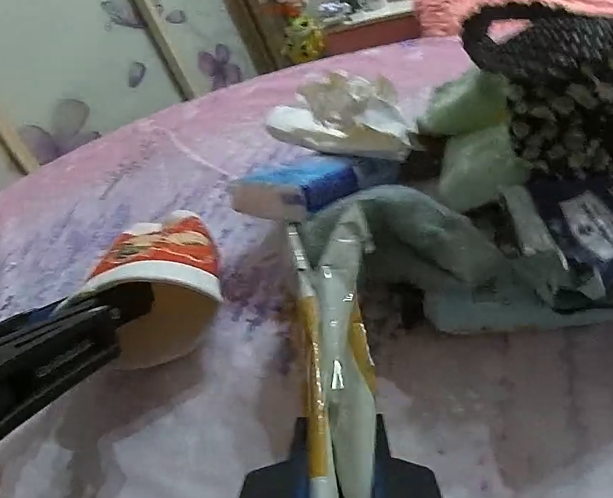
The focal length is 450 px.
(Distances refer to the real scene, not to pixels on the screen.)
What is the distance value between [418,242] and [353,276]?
0.038 metres

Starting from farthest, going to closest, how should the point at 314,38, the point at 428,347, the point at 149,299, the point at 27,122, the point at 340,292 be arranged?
the point at 314,38 > the point at 27,122 > the point at 149,299 > the point at 428,347 > the point at 340,292

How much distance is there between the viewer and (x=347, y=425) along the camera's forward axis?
0.099m

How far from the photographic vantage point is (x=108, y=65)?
1.294m

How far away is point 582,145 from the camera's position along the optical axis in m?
0.138

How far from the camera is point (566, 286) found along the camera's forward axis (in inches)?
4.86

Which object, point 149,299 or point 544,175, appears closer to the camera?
point 544,175

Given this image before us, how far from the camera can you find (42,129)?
1.042 m

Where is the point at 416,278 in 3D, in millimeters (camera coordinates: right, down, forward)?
(43, 11, 172)

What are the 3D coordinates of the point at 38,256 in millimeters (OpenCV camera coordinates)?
(-263, -2, 387)

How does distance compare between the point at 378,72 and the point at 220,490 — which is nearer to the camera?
the point at 220,490

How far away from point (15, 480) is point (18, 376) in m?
0.133

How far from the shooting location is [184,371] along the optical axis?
198 millimetres

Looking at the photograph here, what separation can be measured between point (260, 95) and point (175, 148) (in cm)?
10.5

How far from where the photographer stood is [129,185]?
0.412 meters

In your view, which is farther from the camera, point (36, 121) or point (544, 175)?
point (36, 121)

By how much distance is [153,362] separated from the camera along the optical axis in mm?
193

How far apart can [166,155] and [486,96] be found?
1.070ft

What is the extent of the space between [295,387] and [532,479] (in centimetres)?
9.5

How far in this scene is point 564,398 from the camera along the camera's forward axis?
12.6 cm

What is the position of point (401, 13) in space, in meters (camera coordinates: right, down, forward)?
(0.376, -1.021, 1.706)

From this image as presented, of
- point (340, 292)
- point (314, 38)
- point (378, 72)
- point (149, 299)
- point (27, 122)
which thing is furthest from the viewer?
point (314, 38)
